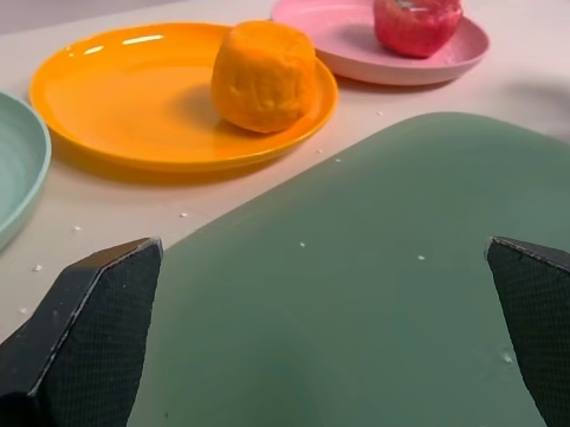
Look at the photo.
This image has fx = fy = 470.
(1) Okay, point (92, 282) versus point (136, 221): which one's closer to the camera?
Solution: point (92, 282)
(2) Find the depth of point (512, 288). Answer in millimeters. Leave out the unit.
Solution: 91
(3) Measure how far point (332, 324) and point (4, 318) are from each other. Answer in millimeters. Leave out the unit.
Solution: 129
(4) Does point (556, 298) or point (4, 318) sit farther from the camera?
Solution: point (4, 318)
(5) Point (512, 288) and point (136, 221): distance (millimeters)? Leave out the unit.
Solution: 182
